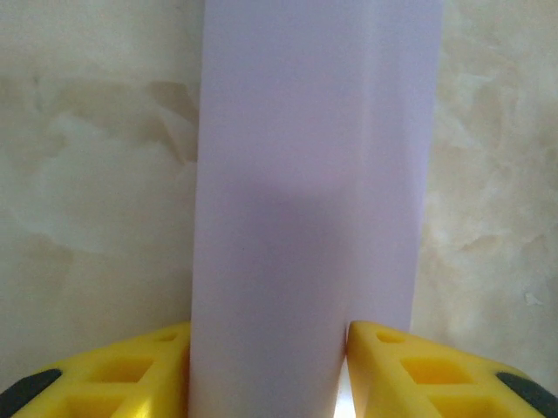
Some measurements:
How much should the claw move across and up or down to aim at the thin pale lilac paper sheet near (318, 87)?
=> right: 0.8 centimeters, up: 6.5 centimeters
